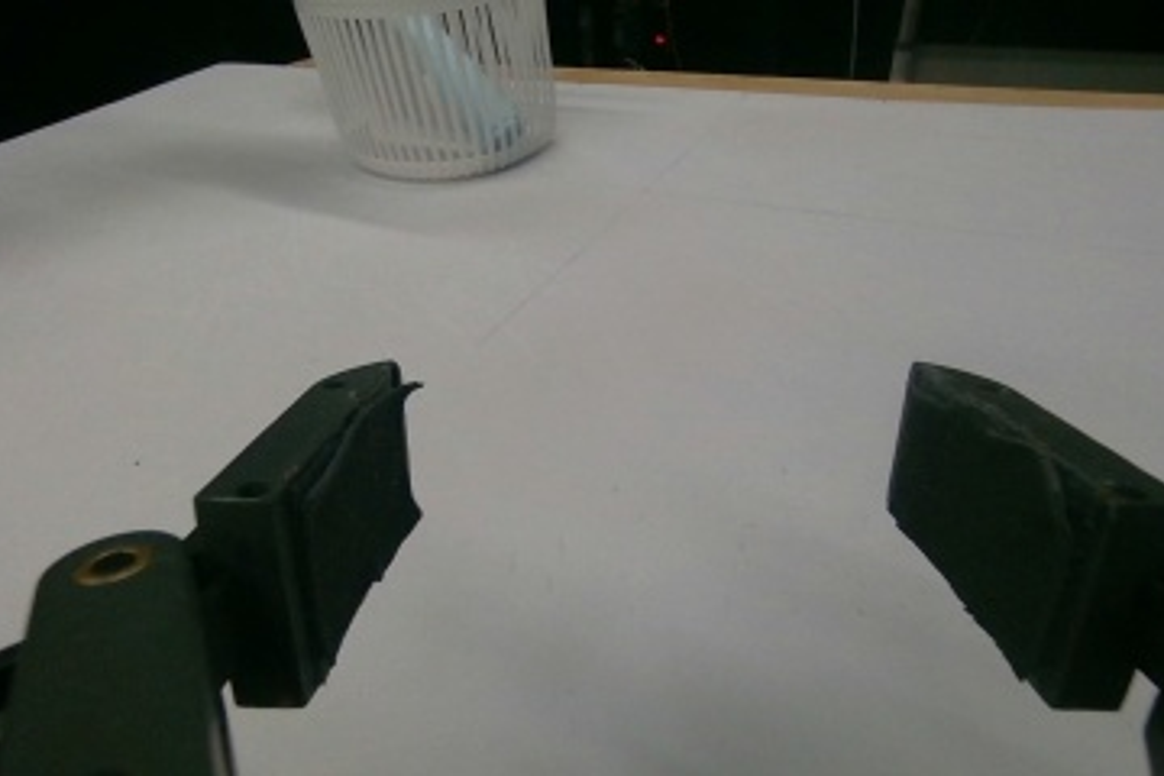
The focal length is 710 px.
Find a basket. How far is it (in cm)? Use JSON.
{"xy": [434, 79], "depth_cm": 32.6}
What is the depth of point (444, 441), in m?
0.210
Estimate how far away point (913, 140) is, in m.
0.343
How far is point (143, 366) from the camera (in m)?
0.257
